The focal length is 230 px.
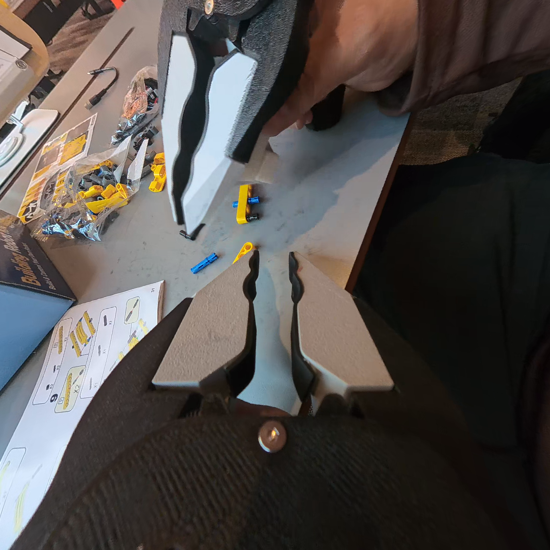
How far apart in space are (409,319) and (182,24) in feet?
0.866

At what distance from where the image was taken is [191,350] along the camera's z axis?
0.073m

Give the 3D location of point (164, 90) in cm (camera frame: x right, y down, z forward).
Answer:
(-6.5, -10.9, 13.6)

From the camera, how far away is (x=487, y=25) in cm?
12.3

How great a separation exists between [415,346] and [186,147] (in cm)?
24.4

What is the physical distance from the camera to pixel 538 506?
14.4 cm

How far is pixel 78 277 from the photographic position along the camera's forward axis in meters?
0.239

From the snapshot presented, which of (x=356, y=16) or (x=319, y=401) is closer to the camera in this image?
(x=319, y=401)

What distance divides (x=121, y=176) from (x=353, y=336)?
0.316 metres

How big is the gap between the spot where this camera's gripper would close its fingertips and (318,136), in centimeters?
11.7

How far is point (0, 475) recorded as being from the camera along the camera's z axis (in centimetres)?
16.4

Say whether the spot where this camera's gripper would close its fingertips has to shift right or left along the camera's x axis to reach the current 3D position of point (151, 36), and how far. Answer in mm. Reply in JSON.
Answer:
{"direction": "left", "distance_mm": 226}

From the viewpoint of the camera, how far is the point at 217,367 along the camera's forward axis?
0.068 m

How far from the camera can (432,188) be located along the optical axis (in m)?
0.229

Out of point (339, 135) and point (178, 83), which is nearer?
point (178, 83)

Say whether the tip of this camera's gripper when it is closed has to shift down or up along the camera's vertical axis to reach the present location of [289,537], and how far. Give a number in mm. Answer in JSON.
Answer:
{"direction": "down", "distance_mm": 58}

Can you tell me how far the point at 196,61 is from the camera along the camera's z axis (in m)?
0.118

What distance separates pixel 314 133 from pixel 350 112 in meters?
0.033

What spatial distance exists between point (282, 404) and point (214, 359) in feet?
0.265

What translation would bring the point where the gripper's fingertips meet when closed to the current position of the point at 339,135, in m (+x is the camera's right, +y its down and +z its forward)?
(0.053, -0.098, 0.035)

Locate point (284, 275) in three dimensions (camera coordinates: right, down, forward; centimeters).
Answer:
(0.7, 0.0, 16.0)

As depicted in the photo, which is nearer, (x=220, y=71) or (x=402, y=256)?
(x=220, y=71)

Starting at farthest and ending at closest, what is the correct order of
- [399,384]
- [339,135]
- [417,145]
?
[417,145]
[339,135]
[399,384]

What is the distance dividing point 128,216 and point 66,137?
29.3 cm

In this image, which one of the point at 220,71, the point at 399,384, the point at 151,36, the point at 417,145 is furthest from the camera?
the point at 417,145

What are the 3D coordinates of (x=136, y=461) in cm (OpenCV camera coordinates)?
(-2.7, 3.7, 4.6)

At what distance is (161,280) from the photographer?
0.198 m
